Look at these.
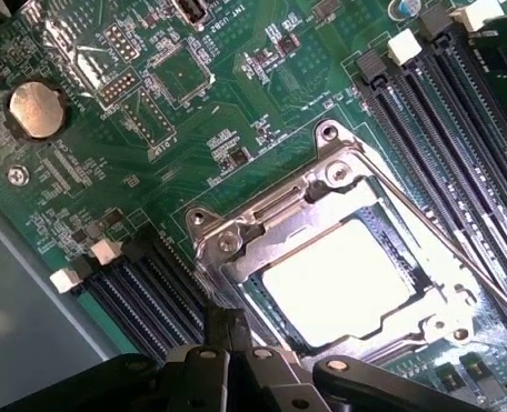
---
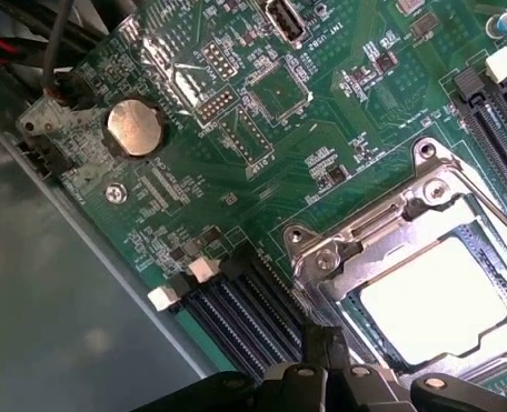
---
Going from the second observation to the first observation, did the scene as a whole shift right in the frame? no
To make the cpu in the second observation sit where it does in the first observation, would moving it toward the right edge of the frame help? no
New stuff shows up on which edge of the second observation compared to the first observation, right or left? left
